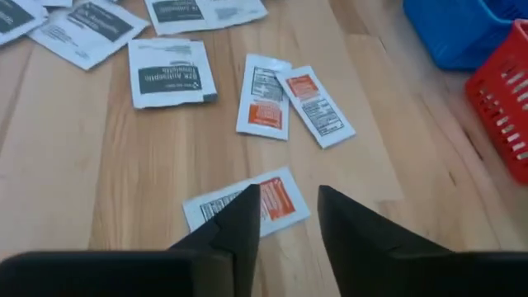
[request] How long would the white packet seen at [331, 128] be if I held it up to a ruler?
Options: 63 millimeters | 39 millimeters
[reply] 63 millimeters
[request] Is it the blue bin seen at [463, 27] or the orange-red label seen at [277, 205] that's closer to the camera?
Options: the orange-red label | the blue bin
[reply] the orange-red label
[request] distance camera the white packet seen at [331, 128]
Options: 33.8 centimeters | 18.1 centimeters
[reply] 18.1 centimeters
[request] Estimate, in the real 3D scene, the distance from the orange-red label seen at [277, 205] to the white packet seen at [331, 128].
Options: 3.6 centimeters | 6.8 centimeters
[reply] 6.8 centimeters
